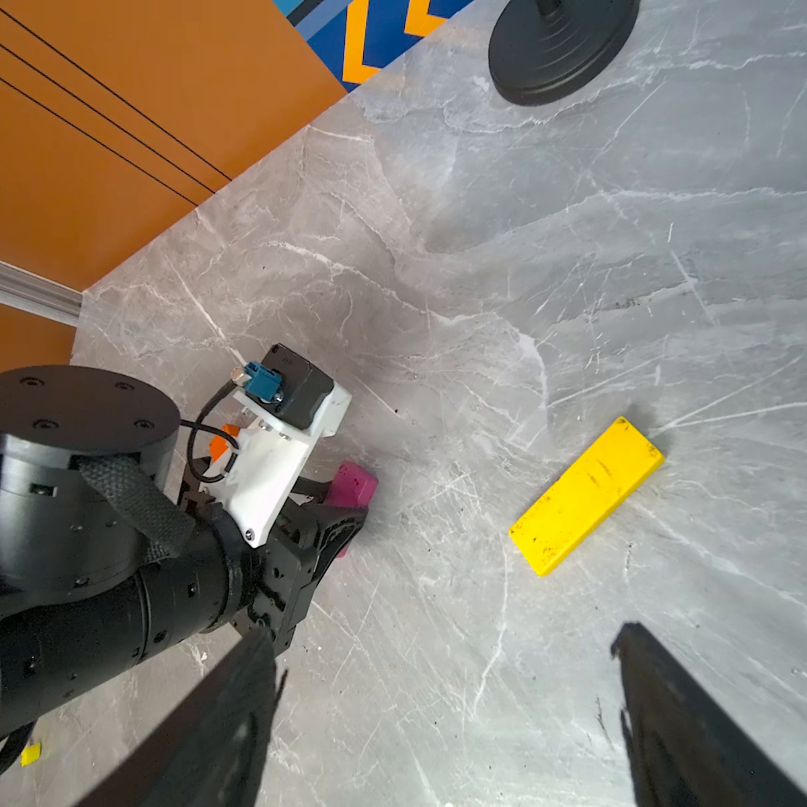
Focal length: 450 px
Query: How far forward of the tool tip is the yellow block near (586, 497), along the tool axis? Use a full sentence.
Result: The along-axis distance from the fingertips to the yellow block near (586, 497) works out to 13 centimeters.
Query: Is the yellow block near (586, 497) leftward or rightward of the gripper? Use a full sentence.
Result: With the gripper as reference, the yellow block near (586, 497) sits to the right.
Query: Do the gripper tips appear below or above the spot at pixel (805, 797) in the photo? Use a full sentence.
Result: The gripper tips appear above the spot at pixel (805, 797) in the photo.
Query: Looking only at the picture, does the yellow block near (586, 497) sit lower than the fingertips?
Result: No.
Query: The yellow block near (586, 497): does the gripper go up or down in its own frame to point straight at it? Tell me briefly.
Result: Move down.
